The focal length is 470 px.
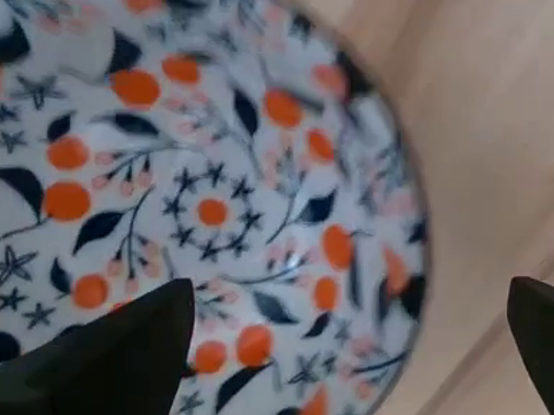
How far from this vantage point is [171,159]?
0.474 ft

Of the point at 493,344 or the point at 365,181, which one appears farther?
the point at 493,344

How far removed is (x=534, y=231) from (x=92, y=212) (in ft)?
0.445

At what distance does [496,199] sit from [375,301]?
0.061 m

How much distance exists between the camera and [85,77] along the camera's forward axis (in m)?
0.122

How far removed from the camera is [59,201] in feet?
0.453

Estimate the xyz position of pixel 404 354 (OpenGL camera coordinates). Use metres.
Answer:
(0.027, -0.031, -0.094)

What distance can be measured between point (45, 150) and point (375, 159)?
92mm

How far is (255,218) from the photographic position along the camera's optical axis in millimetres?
144

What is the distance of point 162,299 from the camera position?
0.093 m

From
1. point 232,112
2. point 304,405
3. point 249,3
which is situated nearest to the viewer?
point 249,3

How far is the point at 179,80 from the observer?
0.127 metres

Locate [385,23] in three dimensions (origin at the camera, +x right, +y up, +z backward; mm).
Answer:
(32, 54, -134)

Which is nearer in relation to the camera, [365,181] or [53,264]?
[365,181]

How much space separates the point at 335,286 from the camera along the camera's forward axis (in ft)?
0.415

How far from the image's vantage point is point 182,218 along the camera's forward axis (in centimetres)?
14.9

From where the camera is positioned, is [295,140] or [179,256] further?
[179,256]

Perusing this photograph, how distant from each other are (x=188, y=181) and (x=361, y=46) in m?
0.066

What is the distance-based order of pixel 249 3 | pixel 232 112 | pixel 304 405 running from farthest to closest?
pixel 232 112
pixel 304 405
pixel 249 3

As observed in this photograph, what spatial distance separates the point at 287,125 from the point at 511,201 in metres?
0.073

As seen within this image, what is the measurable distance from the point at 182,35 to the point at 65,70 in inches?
1.29

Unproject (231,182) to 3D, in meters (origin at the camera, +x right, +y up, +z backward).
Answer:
(-0.014, 0.008, -0.144)

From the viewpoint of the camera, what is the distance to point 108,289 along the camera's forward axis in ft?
0.474
